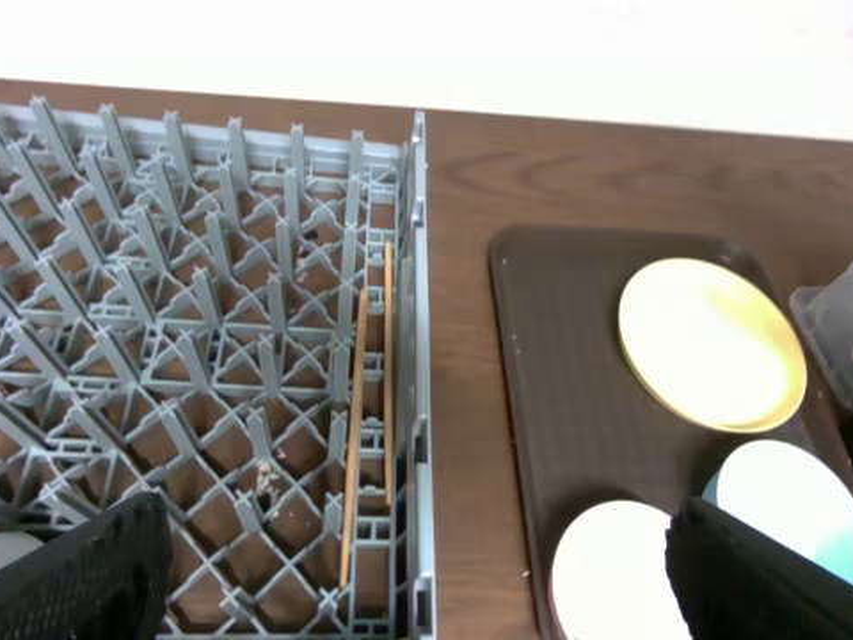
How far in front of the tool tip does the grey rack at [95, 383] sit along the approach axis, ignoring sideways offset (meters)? The grey rack at [95, 383] is 0.298 m ahead.
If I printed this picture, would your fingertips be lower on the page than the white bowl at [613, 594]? No.
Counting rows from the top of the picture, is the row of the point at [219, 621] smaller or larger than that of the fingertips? The row number is larger for the point at [219, 621].
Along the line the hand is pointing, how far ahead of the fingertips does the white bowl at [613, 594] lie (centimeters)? 22.0 cm or so.
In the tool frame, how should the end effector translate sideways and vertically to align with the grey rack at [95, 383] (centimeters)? You'd move 24.8 cm left and 16.1 cm down.
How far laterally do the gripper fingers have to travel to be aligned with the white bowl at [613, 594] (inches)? From here, 5.6 in right.
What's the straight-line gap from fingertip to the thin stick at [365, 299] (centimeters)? 41.7 cm, roughly.
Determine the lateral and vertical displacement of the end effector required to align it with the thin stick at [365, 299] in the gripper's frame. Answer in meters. Shift 0.050 m left and 0.134 m down.
